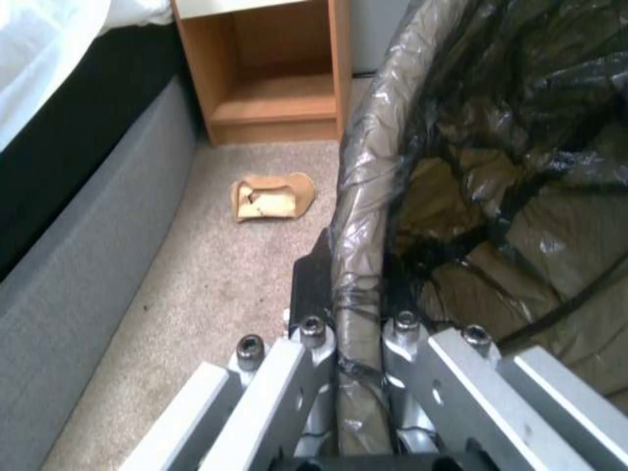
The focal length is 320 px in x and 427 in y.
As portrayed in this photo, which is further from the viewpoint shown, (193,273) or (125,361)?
(193,273)

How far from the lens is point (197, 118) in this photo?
1.015 meters

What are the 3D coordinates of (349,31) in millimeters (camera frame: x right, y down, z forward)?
(108, -490, 1012)

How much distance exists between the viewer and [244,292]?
25.95 inches

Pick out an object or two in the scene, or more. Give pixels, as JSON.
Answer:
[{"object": "dark bag", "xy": [497, 163]}]

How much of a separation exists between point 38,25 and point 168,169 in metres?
0.375

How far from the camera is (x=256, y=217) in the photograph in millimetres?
789

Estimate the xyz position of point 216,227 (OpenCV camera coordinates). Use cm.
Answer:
(-23.6, -2.3, 78.5)

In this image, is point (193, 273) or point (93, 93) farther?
point (193, 273)

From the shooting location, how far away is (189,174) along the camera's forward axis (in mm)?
899

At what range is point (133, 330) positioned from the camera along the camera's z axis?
635 mm

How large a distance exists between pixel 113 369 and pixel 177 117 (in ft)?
1.580

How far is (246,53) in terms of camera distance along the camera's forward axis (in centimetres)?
116.3

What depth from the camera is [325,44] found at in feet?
3.678

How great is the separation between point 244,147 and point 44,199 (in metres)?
0.538

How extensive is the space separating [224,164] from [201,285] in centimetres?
34.4

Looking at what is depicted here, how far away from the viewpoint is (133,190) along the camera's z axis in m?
0.678

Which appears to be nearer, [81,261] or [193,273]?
[81,261]
